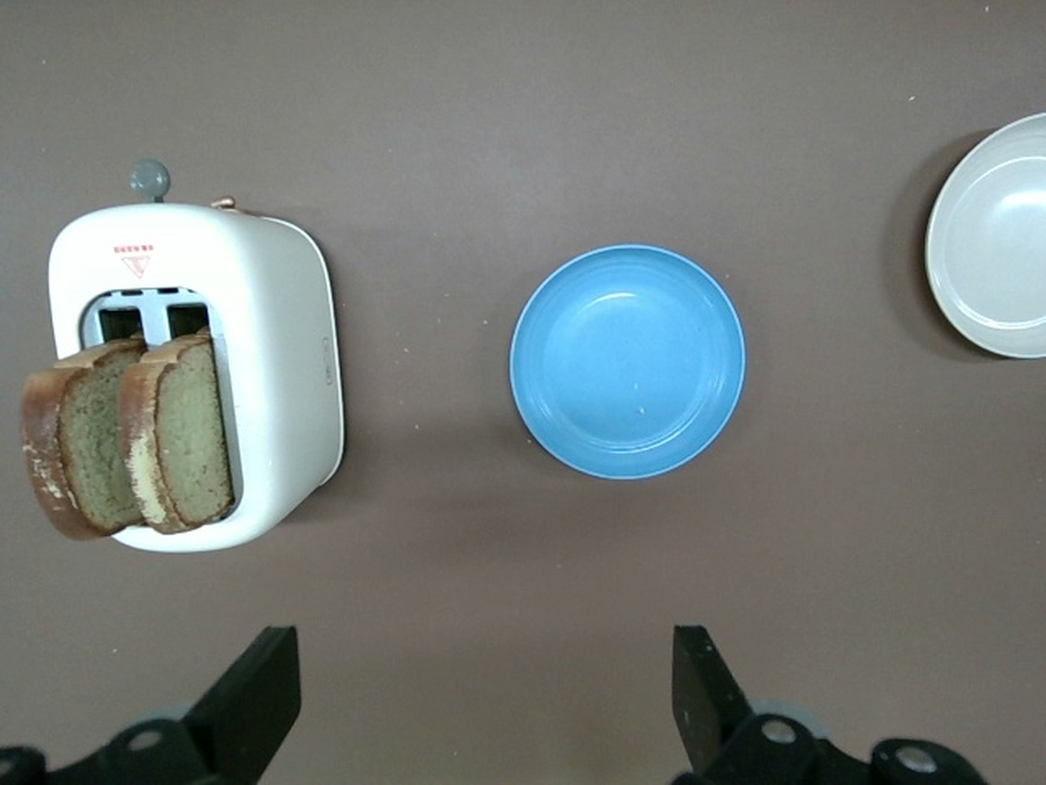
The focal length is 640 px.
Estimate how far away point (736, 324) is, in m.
0.522
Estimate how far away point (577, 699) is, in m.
0.614
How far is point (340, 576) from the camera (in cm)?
58.7
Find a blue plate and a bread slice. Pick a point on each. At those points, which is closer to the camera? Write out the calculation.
Blue plate: pixel (626, 363), depth ≈ 55.0 cm
Bread slice: pixel (71, 442), depth ≈ 33.0 cm
Compare the depths: 33.0 < 55.0
Closer to the camera: bread slice
